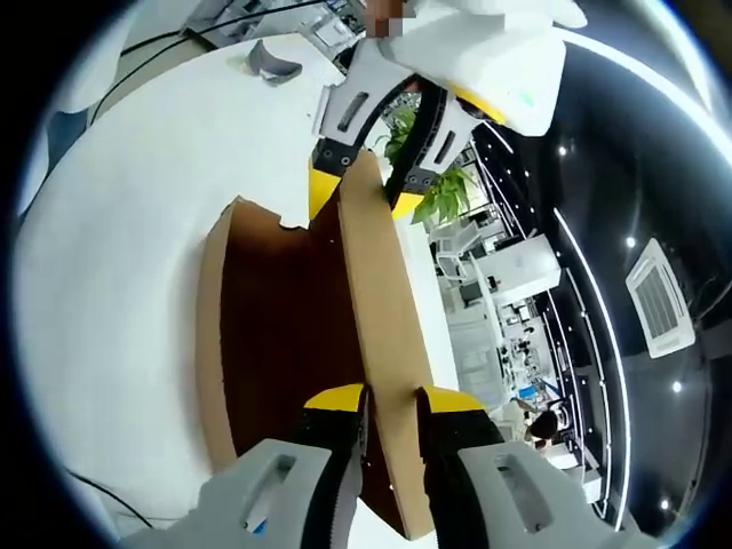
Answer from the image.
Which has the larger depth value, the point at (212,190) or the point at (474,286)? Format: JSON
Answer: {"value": "point at (474,286)"}
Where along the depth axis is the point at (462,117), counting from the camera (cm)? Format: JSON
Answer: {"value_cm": 12.3}
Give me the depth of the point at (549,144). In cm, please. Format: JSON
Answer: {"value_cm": 288.7}
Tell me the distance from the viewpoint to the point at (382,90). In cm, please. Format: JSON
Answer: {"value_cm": 10.2}
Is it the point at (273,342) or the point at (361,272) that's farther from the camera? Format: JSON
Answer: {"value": "point at (273,342)"}
